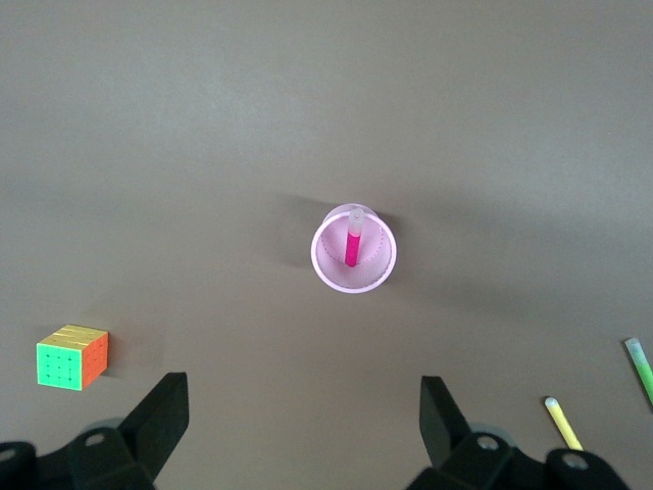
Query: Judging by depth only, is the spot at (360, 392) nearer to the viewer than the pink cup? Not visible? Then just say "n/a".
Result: nope
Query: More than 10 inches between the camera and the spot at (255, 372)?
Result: yep
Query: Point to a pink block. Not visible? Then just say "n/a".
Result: n/a
